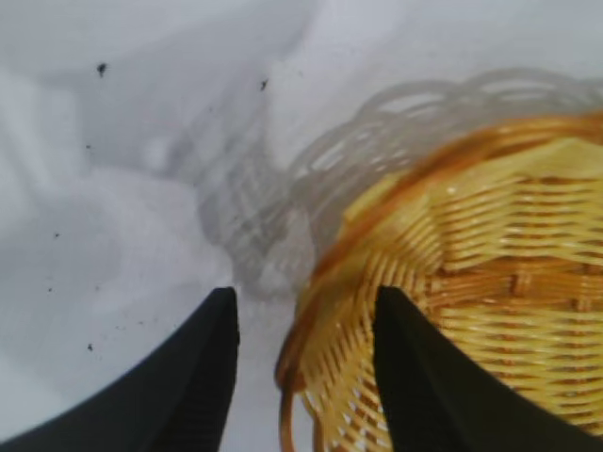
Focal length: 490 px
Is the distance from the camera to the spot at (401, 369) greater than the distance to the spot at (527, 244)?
No
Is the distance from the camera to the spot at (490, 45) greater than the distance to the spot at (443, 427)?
Yes
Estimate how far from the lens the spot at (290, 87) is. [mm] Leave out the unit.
120
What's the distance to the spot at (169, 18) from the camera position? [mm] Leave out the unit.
111
